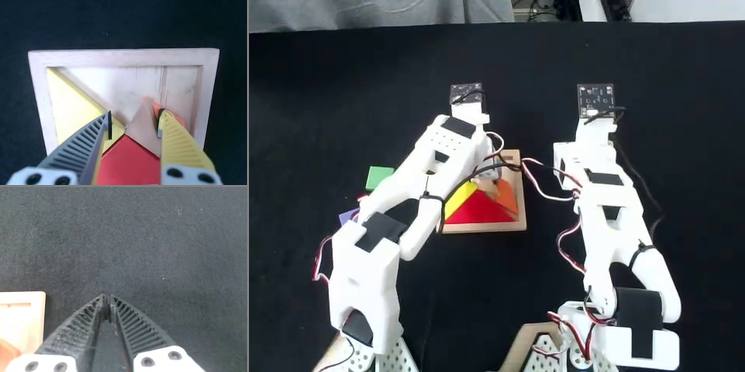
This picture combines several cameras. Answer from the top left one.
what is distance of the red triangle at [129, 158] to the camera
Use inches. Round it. 5 inches, roughly.
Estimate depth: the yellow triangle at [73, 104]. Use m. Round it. Maybe 0.13 meters.
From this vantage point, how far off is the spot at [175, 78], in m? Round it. The spot at [175, 78] sits about 0.13 meters away.
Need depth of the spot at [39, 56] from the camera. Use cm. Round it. The depth is 11 centimeters.
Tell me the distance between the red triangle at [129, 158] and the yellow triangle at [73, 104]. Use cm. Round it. 6 centimeters or so.
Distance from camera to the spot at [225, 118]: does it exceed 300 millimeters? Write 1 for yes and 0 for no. 0
